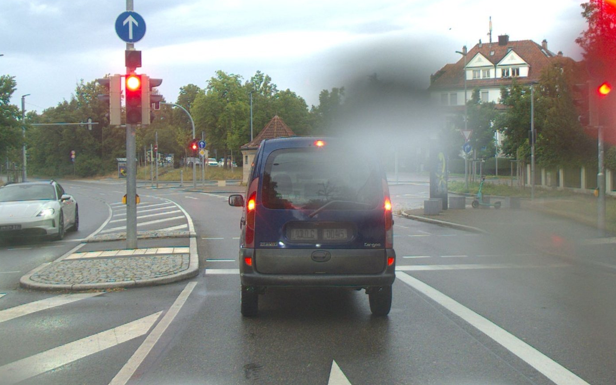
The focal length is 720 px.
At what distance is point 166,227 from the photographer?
19.5 m

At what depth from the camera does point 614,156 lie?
126 feet

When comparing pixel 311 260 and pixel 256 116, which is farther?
pixel 256 116

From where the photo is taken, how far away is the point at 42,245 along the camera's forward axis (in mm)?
16593

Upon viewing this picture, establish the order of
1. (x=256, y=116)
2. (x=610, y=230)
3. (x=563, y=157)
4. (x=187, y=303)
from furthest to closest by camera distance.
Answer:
1. (x=256, y=116)
2. (x=563, y=157)
3. (x=610, y=230)
4. (x=187, y=303)

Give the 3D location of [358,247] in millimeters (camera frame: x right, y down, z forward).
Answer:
(499, 523, 7117)

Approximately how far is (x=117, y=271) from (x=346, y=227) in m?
4.46

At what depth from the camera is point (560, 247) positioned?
13667 mm

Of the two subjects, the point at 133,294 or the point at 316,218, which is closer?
the point at 316,218

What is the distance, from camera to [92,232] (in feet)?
64.2

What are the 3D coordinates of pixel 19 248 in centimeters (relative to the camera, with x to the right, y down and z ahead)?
(-646, 118, 1618)

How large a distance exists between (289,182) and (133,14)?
25.8 feet

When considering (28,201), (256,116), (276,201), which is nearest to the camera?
(276,201)

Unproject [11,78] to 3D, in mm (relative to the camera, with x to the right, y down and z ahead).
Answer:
(-16109, -5894, 38997)

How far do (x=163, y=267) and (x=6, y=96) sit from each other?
32432mm

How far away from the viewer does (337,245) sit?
23.3ft

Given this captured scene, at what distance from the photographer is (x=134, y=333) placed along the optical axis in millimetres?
6912

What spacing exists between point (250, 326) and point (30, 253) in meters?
8.88

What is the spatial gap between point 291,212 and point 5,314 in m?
3.55

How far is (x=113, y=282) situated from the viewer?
947 cm

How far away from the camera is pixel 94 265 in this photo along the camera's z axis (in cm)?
1102

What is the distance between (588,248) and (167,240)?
8.41 meters

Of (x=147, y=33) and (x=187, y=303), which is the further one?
(x=147, y=33)
